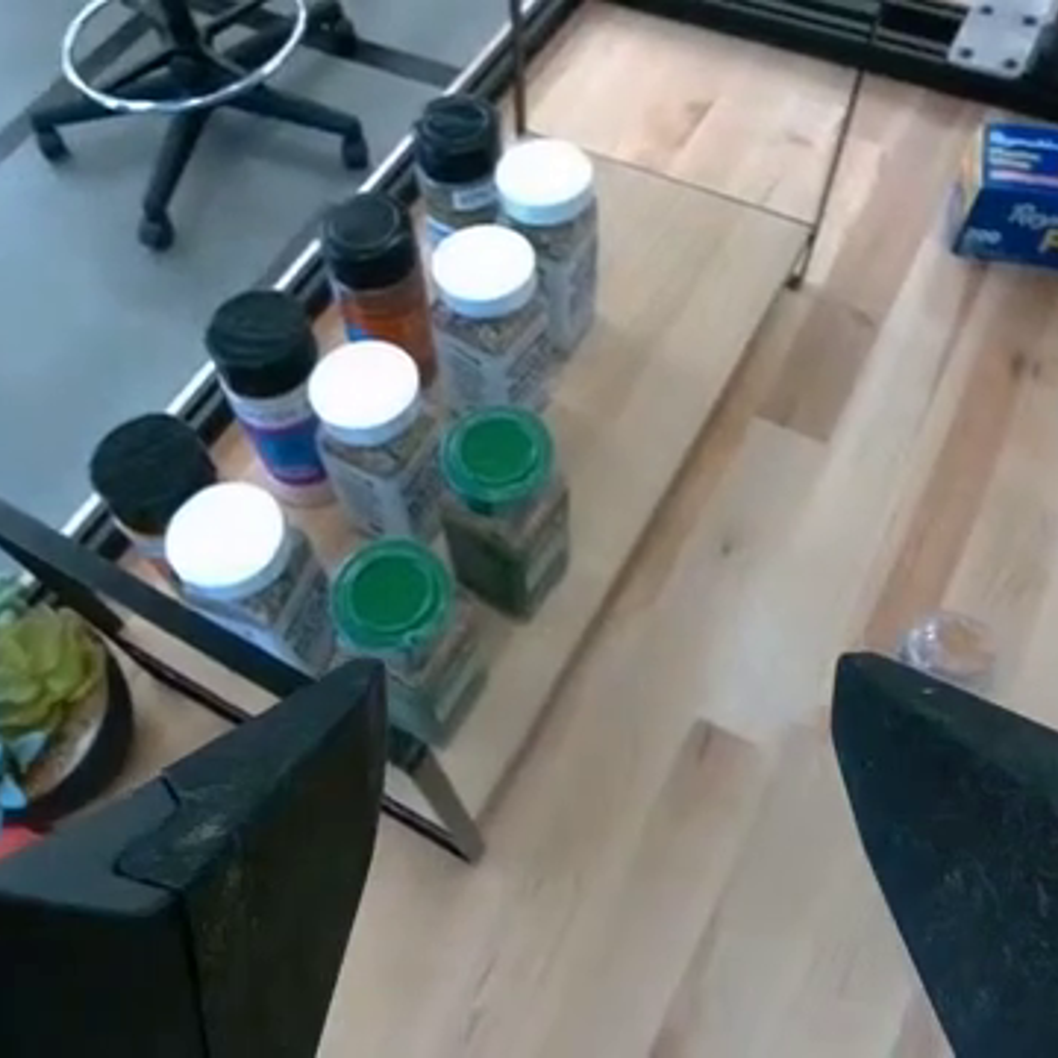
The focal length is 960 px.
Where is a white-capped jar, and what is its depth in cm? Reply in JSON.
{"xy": [545, 171], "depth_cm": 44.1}
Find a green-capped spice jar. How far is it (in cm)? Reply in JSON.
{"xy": [504, 498], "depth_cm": 35.9}
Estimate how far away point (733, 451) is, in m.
0.540
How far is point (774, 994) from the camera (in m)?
0.405
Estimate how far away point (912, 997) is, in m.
0.401
